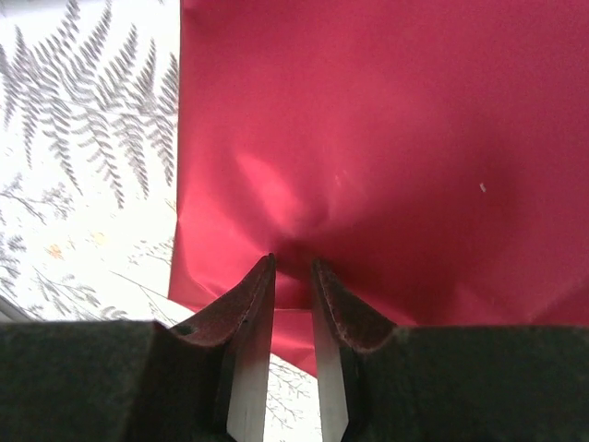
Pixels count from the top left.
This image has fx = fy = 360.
What is the depth value of the surface at <168, 65>? (Unit: centimeters) Digits only. Answer: 16.8
Compared with the surface at <24, 30>, is the surface at <215, 71> farther from the camera? Answer: no
Tell me the distance from the camera to the surface at <540, 56>. (Unit: centimeters) Digits only. Answer: 10.8
Estimate the true distance between the surface at <15, 97> and the surface at <521, 265>. (Unit: centimeters) Digits only. Answer: 27.0
Range to the surface at <15, 97>? (Unit: centimeters) Digits only. Answer: 21.0
Is the surface at <46, 249> in excess of 9 centimetres from the lens? Answer: yes
In this picture, how far from the camera is the surface at <521, 265>? (Unit: centimeters) Digits only. Answer: 12.2
Q: distance between the surface at <215, 71> and the surface at <168, 65>? (Unit: centimeters) Digits only. Answer: 3.5
